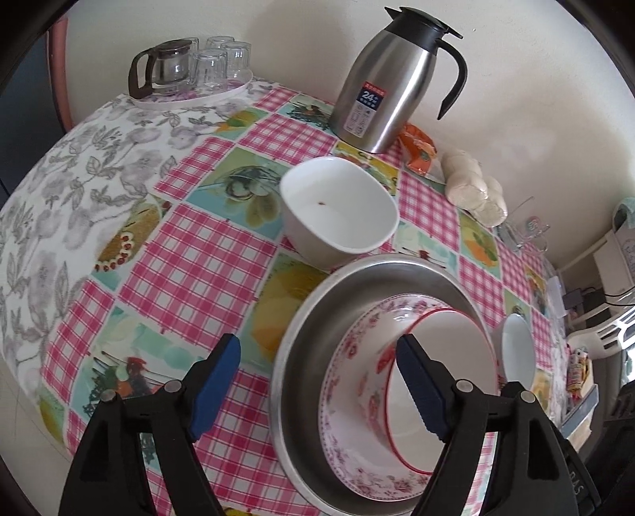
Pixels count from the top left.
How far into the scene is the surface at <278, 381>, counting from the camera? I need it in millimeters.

Looks like 135 mm.

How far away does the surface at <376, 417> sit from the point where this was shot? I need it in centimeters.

11.7 cm, roughly.

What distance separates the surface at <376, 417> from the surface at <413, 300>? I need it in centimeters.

Roughly 10.8 cm in a straight line.

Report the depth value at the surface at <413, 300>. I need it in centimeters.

19.4 cm or so.

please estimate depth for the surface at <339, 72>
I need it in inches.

Its depth is about 15.3 in.

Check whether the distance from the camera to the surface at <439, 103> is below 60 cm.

Yes

